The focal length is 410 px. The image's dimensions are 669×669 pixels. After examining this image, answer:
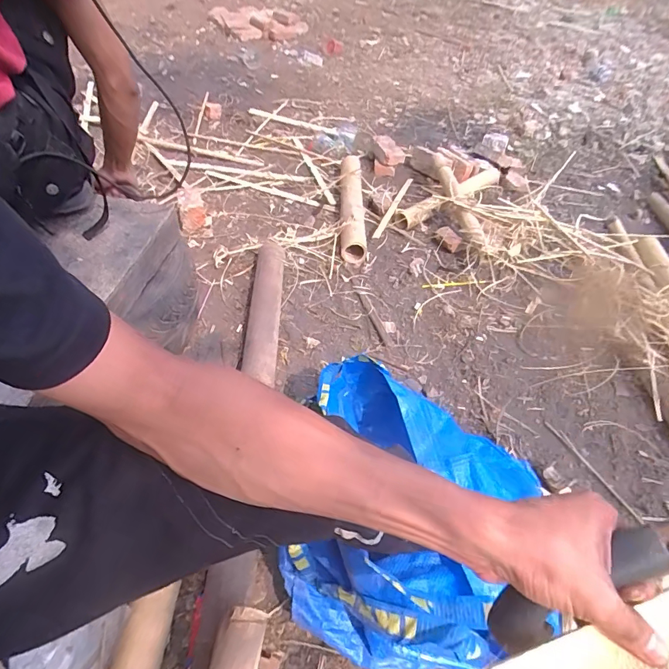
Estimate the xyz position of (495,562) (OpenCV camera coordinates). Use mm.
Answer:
(102, 144, 265)

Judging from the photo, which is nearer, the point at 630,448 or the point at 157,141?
the point at 630,448

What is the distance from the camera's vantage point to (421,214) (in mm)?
1281

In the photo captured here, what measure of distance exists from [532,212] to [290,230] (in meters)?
0.749

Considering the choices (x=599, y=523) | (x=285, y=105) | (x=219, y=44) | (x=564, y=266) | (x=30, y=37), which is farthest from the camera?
(x=219, y=44)

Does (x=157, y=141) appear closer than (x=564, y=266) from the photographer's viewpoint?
No

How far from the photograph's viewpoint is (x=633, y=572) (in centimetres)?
26.5

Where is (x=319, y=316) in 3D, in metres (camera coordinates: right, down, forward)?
(-0.038, -0.046, 1.053)

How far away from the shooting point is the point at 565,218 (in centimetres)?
142.4

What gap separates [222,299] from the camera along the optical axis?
106.0 cm

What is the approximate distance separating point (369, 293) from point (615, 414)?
0.636 m

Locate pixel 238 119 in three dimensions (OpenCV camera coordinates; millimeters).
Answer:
(-390, -874, 1662)

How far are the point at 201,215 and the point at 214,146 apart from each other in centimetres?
48.8

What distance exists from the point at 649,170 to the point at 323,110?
143.7cm

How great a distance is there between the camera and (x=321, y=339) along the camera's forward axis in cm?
101.2

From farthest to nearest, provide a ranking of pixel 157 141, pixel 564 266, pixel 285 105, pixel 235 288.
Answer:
pixel 285 105 > pixel 157 141 > pixel 564 266 > pixel 235 288

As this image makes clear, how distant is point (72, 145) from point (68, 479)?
56.8cm

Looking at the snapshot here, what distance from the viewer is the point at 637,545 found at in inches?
10.41

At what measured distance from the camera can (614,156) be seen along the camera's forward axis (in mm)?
1785

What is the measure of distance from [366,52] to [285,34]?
0.453 meters

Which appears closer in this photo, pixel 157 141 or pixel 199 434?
pixel 199 434

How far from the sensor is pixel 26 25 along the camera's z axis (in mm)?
601

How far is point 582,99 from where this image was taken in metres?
2.108
